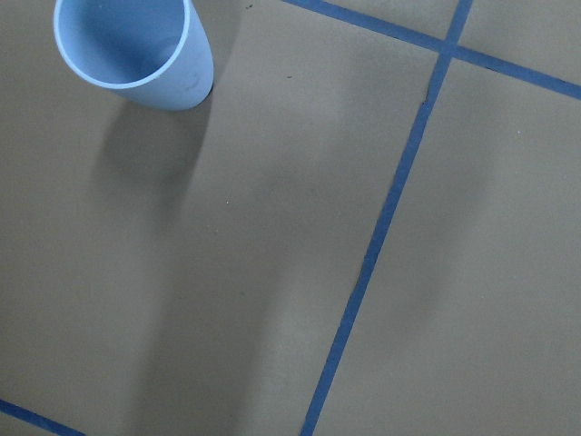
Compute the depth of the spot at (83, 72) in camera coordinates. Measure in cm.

About 23.8 centimeters from the camera.

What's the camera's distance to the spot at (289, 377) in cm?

Roughly 33.5 centimeters from the viewpoint.

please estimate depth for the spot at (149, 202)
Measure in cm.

The depth is 34.0 centimeters.

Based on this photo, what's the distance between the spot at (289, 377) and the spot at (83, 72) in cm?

About 25.9 centimeters, straight-line.

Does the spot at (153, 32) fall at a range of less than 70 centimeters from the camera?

yep

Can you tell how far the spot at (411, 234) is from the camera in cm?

The spot at (411, 234) sits about 32.8 centimeters away.

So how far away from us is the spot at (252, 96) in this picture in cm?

Depth: 33.4 centimeters.

